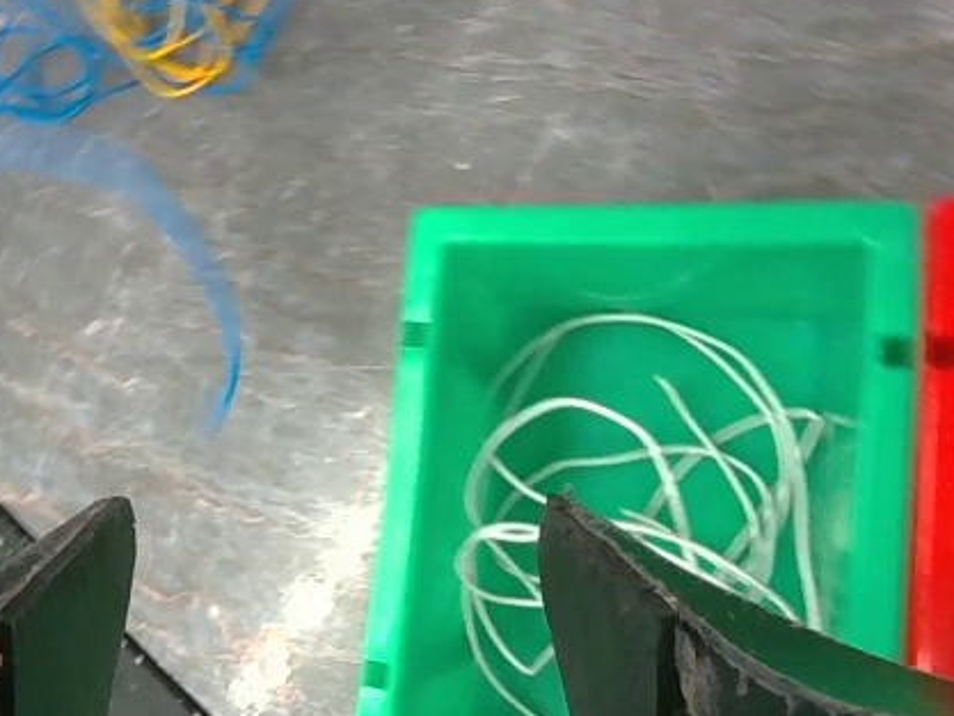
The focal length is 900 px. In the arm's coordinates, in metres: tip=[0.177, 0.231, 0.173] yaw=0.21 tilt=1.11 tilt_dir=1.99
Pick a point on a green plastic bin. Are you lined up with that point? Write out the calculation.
Green plastic bin: pixel (804, 284)
Going straight down, the gripper lands at: (480, 540)
Gap right in the image ≈ 0.086 m
Gap up in the image ≈ 0.063 m
Image right, in the arm's axes = (cos(yaw), sin(yaw)) = (cos(0.21), sin(0.21)) = (0.978, 0.208)
Image up, in the arm's axes = (-sin(yaw), cos(yaw)) = (-0.208, 0.978)
Move = gap right × image right + gap up × image up = 0.086 × (0.978, 0.208) + 0.063 × (-0.208, 0.978) = (0.071, 0.080) m
Target = tip + move = (0.177, 0.231) + (0.071, 0.080) = (0.248, 0.311) m
Length of the move = √(0.071² + 0.080²) = 0.107 m
Lined up (within 0.02 m)? 0.107 ≥ 0.02, so no
